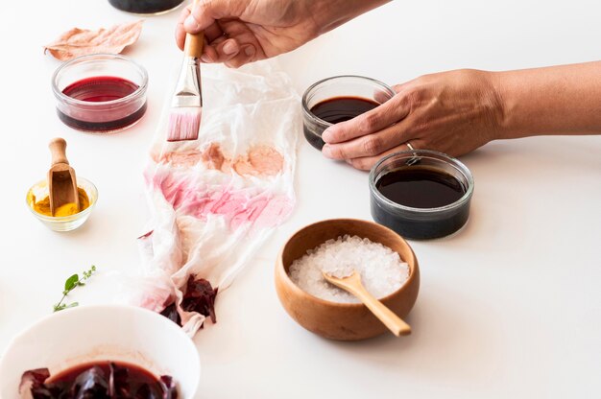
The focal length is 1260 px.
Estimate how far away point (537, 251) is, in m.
1.132
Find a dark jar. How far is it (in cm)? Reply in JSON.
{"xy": [417, 215], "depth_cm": 112.8}
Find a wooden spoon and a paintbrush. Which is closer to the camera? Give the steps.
Wooden spoon: pixel (370, 302), depth ≈ 99.8 cm
Paintbrush: pixel (187, 93), depth ≈ 121.5 cm
Depths: 99.8 < 121.5
Closer to the camera: wooden spoon
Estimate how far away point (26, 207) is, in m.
1.165
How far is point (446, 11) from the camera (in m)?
1.511
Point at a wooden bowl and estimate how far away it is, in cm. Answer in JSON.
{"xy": [333, 311], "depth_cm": 100.6}
